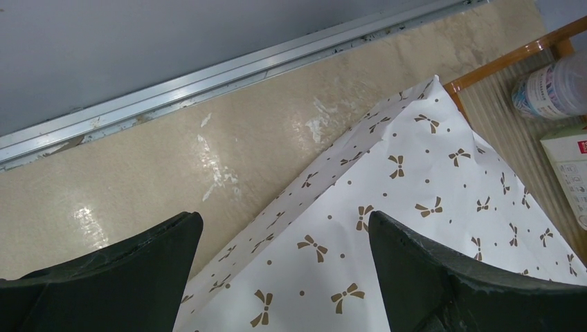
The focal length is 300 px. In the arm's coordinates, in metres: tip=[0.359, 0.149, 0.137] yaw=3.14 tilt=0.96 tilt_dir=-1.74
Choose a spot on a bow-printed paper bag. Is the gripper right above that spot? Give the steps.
Bow-printed paper bag: at (408, 166)
Going straight down, the gripper lands at: (259, 209)
Gap right in the picture ≈ 0.088 m
Gap up in the picture ≈ 0.030 m
Picture right, in the arm's axes = (cos(yaw), sin(yaw)) = (cos(3.14), sin(3.14)) = (-1.000, 0.002)
Picture up, in the arm's axes = (-sin(yaw), cos(yaw)) = (-0.002, -1.000)
Move = gap right · picture right + gap up · picture up = 0.088 · (-1.000, 0.002) + 0.030 · (-0.002, -1.000) = (-0.088, -0.030) m
Target = tip + move = (0.359, 0.149) + (-0.088, -0.030) = (0.271, 0.119) m
Length of the move = √((-0.088)² + (-0.030)²) = 0.093 m
Lined up (within 0.02 m)? 0.093 ≥ 0.02, so no
